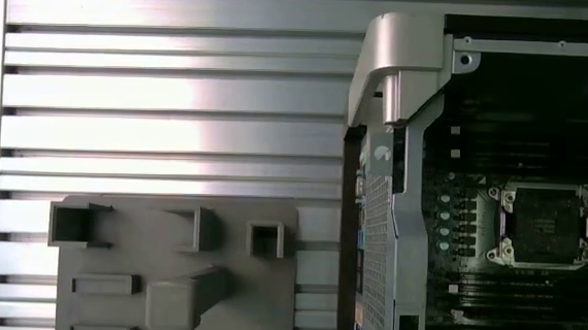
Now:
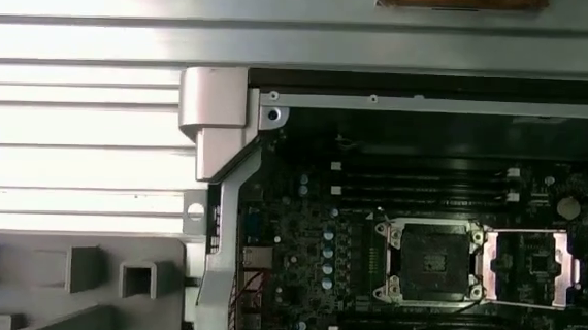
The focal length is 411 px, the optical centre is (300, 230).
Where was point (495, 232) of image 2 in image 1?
out of view
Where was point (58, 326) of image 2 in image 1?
[205, 277]
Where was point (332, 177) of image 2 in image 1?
[451, 141]
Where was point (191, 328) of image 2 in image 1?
[300, 291]
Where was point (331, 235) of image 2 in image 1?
[448, 198]
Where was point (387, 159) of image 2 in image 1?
[500, 125]
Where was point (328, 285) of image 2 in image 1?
[445, 246]
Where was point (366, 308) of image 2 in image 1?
[480, 270]
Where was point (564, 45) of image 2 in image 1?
out of view
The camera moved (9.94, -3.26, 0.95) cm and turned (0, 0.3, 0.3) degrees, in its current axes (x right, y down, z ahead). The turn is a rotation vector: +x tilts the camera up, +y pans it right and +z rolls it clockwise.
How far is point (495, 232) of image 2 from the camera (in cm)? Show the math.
In image 1: out of view, so can't triangulate
Depth by eye ≈ 33.7 cm
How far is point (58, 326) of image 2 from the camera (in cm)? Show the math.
In image 1: (205, 277)
Lens distortion: small
Corrected for the turn = (205, 277) rotated by (0, -0.3, -0.3) degrees = (203, 278)
Parallax in x = 203 − 58 = 145 px
Pixels from centre = 203 − 300 = -97 px
Depth = (focal length × move right − pixels from centre × move ahead) / parallax = (411 × 9.94 − (-97) × 0.95) / 145 = (4085.34 − (-92.15)) / 145 = 4177.49 / 145 = 28.8 cm
